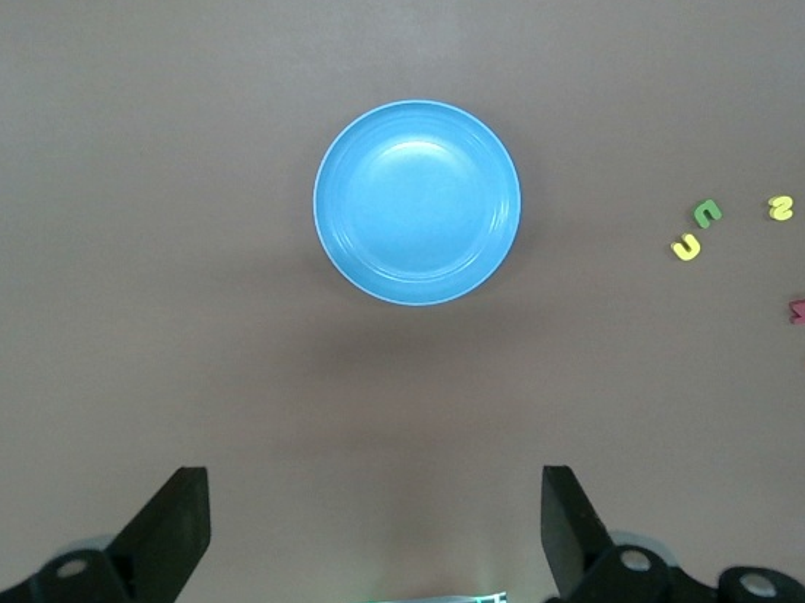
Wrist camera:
[INFO] the blue plate located at x=416, y=187 real width (cm): 19.6
